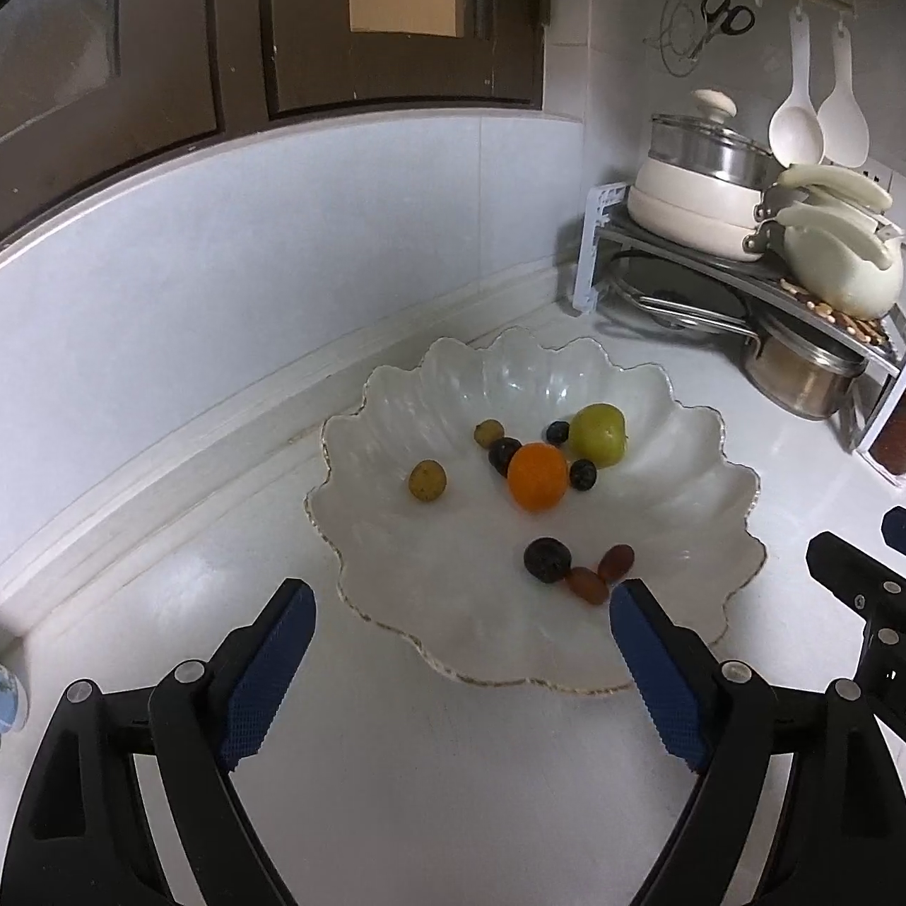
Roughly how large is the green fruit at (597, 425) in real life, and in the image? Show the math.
Real span ≈ 4.6 cm
Edge pixels: (597, 403), (597, 466)
Span in the image = 466 − 403 = 63 px
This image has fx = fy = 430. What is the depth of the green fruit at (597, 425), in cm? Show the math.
Depth = focal length × real span / span in the image = 430 × 4.6 / 63 = 31.4 cm
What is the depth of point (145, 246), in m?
0.19
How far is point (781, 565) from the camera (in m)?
0.27
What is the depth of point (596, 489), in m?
0.31
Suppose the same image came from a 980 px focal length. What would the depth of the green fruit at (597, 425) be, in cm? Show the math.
Depth = focal length × real span / span in the image = 980 × 4.6 / 63 = 71.6 cm
